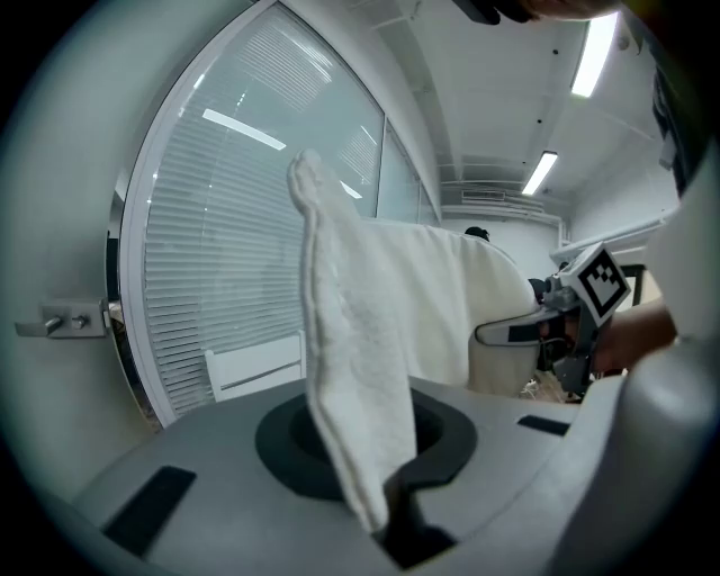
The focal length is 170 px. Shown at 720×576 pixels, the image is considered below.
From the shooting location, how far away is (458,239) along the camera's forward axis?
0.681 feet

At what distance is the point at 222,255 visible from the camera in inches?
16.71

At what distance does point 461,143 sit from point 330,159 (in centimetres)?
295.7

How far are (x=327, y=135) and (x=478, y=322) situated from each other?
0.956 meters

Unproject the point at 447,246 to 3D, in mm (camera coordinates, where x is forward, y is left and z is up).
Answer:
(202, -111, 53)

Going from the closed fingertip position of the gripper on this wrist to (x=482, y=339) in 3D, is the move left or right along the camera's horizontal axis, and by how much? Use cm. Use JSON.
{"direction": "right", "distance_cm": 13.9}

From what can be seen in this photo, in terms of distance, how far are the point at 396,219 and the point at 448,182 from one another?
2936 millimetres

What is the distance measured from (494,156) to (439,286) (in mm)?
3826

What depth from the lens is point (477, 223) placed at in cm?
367.4

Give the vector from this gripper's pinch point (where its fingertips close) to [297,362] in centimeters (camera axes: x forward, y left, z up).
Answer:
(55.1, 27.8, -26.6)

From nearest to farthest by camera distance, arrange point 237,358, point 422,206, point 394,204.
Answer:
1. point 237,358
2. point 394,204
3. point 422,206

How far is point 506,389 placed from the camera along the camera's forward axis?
15.7 cm

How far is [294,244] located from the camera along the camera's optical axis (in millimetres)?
639

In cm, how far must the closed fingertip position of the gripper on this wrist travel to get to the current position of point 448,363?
10.6

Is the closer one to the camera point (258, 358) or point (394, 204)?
point (258, 358)

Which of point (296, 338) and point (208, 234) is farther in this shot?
point (296, 338)

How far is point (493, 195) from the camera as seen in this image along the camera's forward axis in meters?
2.828

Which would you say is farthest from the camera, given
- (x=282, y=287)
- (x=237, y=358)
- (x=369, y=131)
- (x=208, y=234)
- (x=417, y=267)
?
(x=369, y=131)

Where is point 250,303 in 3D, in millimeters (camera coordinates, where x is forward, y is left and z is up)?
(522, 381, -53)

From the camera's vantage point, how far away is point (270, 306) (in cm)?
59.0

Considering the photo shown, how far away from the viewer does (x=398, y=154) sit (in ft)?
4.348

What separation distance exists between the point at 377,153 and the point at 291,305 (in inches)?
45.27

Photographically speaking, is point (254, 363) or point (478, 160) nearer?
point (254, 363)

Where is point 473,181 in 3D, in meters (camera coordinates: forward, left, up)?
(2.881, -2.383, 2.268)

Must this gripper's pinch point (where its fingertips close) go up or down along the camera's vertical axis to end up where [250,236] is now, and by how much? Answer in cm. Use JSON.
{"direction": "up", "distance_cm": 22.2}

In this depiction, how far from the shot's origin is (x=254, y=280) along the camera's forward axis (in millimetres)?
529

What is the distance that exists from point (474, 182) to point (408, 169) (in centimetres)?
252.0
